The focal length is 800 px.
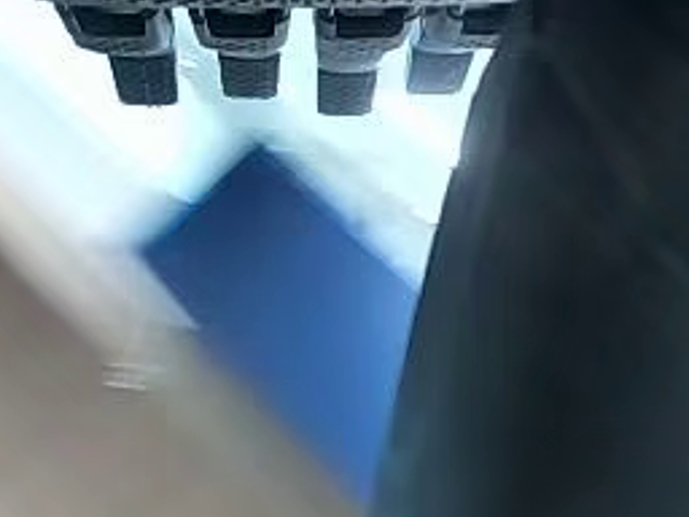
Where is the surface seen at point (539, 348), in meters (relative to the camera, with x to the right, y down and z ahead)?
(0.013, 0.006, 0.056)

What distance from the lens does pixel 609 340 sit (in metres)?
0.05

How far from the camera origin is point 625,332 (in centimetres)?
5.2

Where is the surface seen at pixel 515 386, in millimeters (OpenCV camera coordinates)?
(12, 9, 57)

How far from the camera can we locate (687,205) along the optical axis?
0.05 metres

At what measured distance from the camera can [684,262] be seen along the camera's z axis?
0.163 ft

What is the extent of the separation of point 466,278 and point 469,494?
1.6 cm

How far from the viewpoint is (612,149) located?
5.1 cm

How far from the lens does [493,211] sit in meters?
0.06

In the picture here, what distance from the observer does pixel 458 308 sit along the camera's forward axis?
0.06 metres

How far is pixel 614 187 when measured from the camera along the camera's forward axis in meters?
0.05

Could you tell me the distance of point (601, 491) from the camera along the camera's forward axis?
0.06 metres

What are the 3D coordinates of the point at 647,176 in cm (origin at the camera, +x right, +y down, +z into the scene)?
(1.8, -0.5, 5.0)
